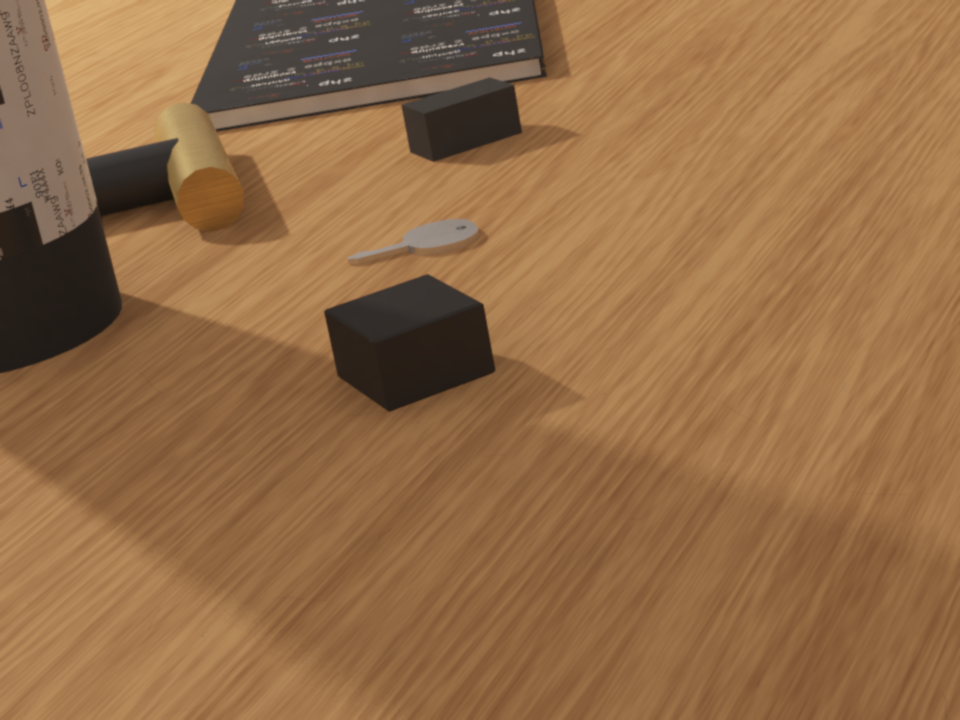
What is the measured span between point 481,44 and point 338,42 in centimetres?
9.0

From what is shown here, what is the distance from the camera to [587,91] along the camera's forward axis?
2.919ft

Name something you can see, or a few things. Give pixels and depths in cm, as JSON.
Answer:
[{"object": "key", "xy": [427, 240], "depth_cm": 73.3}]

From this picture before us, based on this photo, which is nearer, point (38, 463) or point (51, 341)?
point (38, 463)

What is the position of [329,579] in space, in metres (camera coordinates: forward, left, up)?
(0.515, 0.039, -0.057)

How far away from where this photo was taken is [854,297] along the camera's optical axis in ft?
2.057

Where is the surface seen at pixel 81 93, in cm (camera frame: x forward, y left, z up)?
(104.5, 21.0, 14.0)

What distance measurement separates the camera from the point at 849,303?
0.623 metres

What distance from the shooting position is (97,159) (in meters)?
0.827

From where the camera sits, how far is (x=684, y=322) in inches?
24.85

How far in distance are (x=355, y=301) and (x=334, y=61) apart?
37.0 cm

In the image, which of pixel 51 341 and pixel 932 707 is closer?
pixel 932 707

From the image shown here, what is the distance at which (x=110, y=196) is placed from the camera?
2.705 feet

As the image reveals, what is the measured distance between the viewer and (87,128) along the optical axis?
0.977 m

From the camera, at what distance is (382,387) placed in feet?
1.975

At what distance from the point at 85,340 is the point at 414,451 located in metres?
0.179

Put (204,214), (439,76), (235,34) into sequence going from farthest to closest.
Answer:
(235,34) > (439,76) > (204,214)

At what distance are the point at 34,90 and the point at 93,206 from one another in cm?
5.4
